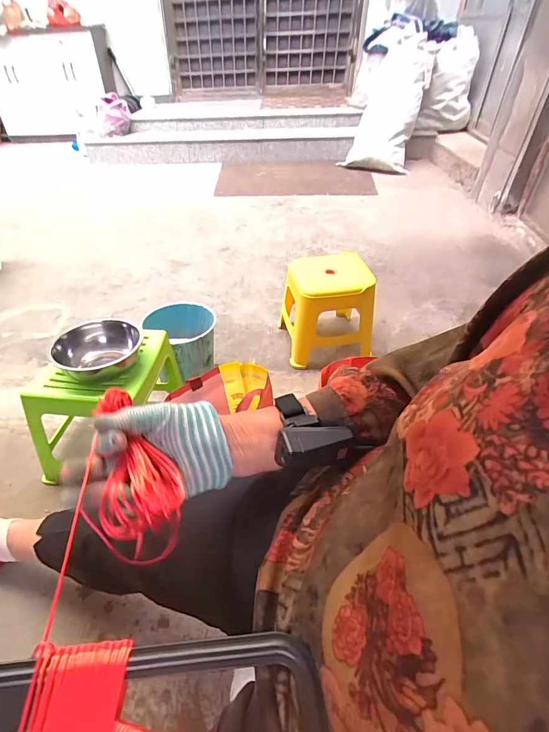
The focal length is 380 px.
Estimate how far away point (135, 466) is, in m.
0.322
